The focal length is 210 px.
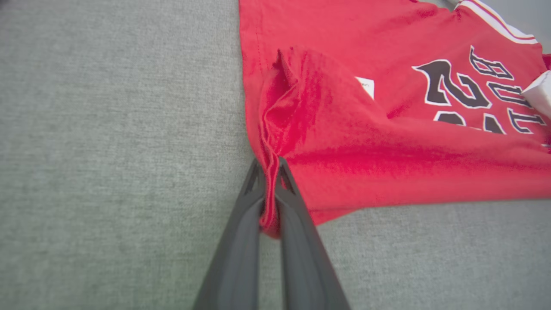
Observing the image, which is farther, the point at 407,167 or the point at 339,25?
the point at 339,25

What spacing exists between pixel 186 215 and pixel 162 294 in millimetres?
33

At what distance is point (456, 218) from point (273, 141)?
0.127 m

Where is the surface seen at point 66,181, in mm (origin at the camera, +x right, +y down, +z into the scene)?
(-96, 14, 93)

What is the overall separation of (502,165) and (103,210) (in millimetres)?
249

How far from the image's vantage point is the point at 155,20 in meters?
0.138

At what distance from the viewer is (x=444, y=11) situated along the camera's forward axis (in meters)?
0.224

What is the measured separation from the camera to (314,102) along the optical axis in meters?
0.118

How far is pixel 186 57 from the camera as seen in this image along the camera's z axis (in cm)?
13.0

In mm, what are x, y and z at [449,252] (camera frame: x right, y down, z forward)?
(105, 61, 122)

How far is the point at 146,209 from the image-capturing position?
9.6 cm

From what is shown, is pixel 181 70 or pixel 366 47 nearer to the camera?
pixel 181 70

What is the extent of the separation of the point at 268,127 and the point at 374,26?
0.153 metres

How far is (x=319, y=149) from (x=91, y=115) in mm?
121

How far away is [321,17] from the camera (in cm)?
17.2

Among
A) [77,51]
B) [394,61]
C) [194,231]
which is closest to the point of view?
[194,231]

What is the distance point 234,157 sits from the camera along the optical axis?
11.2 centimetres

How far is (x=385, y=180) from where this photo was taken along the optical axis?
12.6cm

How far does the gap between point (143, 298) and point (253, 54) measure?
143 mm

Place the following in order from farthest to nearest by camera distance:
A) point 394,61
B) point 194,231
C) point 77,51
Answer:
point 394,61
point 77,51
point 194,231

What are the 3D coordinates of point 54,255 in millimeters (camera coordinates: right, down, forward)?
(-93, 44, 84)

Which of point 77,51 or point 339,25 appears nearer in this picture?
point 77,51

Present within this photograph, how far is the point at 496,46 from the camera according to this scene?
217 millimetres
